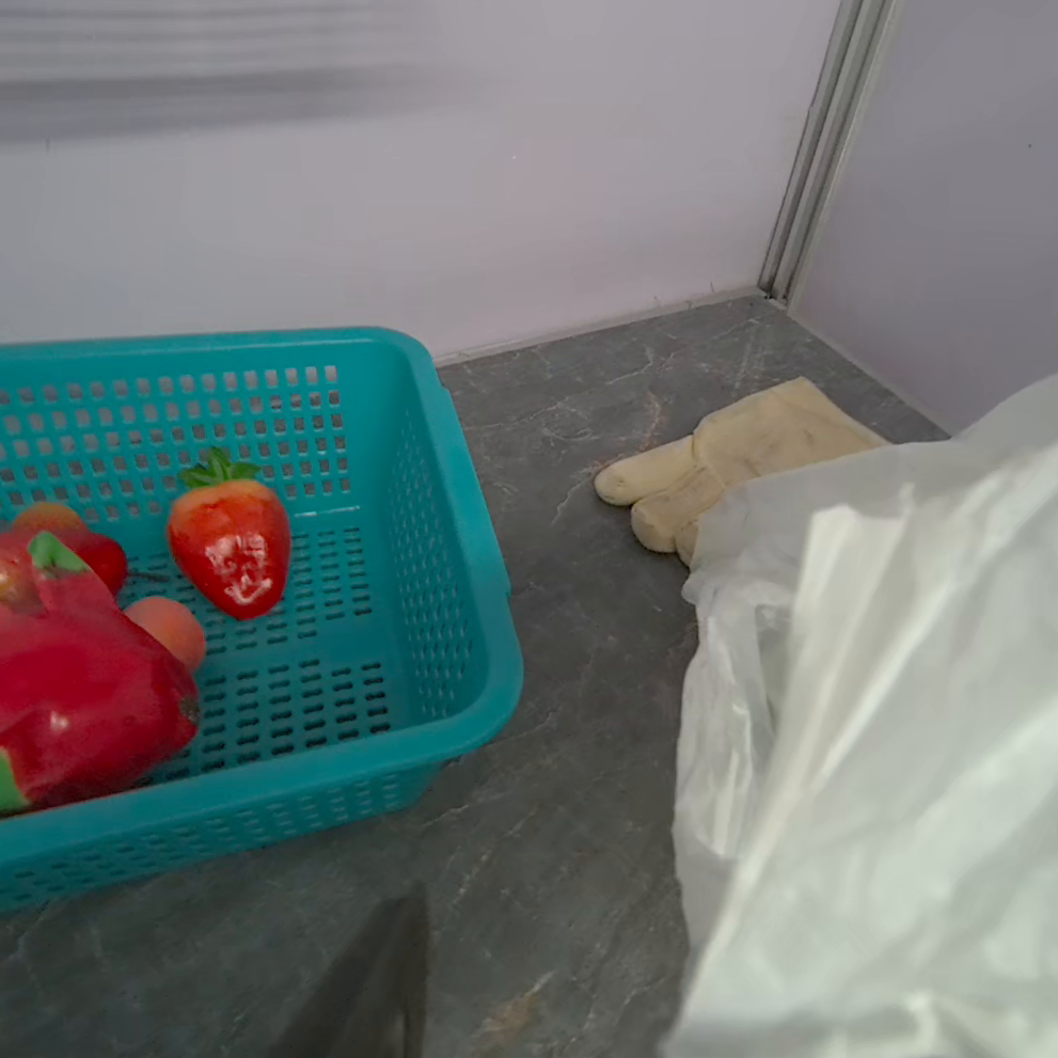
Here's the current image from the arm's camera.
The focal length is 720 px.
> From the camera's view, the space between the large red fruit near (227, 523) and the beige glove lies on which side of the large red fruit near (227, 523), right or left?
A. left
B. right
B
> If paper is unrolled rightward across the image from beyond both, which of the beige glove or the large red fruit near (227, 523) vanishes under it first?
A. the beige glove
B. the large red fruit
B
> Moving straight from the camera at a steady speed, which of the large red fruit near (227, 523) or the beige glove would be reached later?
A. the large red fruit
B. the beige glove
B
